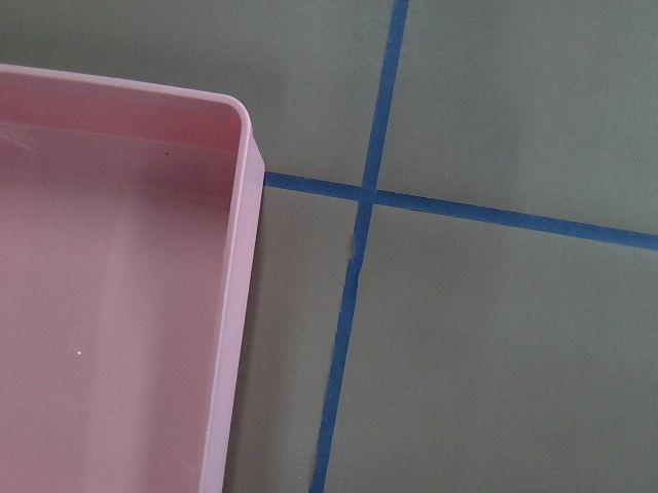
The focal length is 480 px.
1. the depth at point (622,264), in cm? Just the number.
32.5
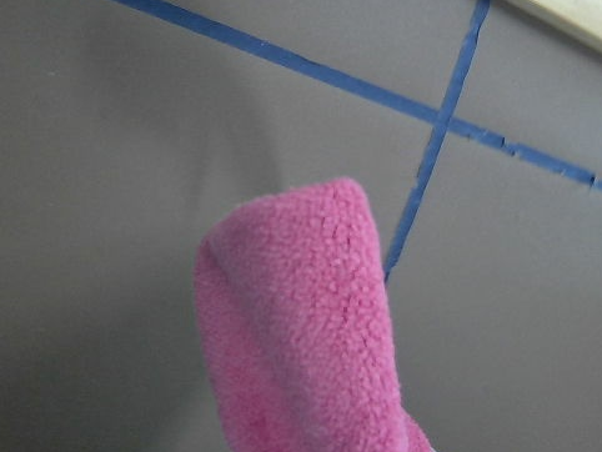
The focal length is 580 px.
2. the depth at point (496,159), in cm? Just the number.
38.5
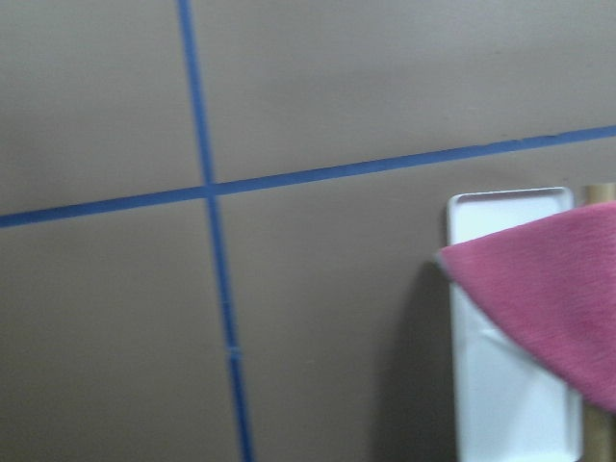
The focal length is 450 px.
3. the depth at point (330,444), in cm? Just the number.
37.8
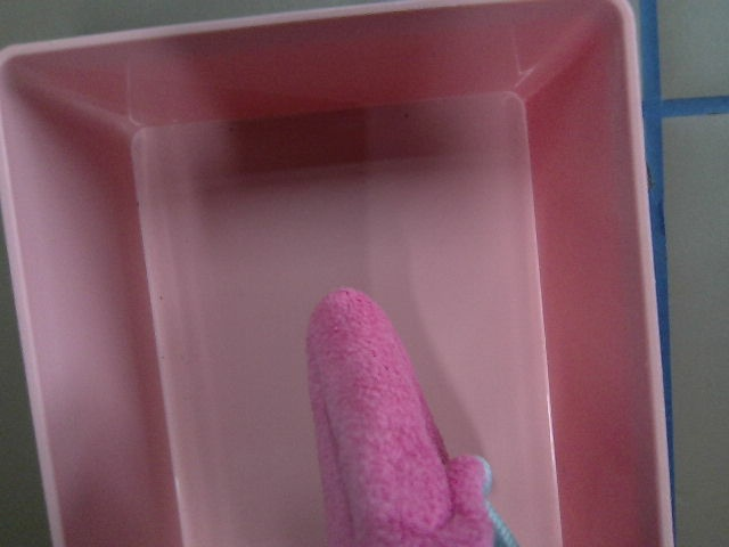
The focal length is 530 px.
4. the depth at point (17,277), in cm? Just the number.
20.0
